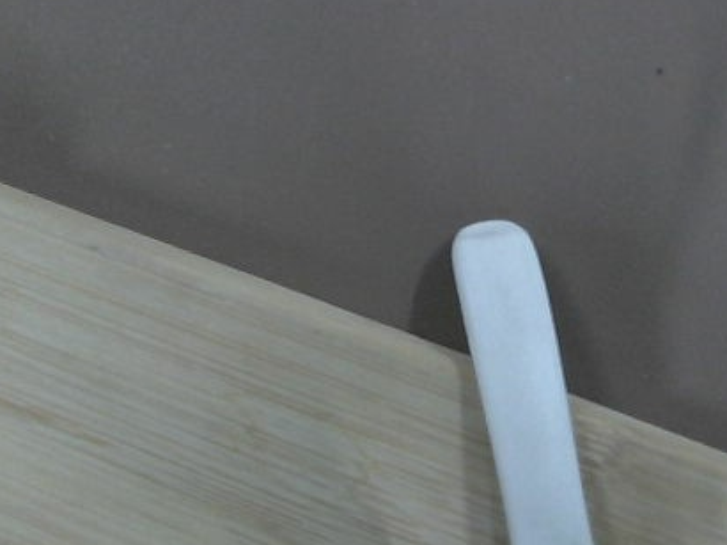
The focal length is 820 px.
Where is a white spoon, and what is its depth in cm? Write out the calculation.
Position in the image: (499, 281)
Endpoints: (488, 422), (568, 406)
Size in the image = √((568 - 488)² + (422 - 406)²) = 82 px
Actual size ≈ 1.5 cm
Depth = focal length · actual size / size in the image = 820 · 1.5 / 82 = 15.0 cm
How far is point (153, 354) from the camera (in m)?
0.162
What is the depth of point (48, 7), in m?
0.189
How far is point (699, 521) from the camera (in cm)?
15.2
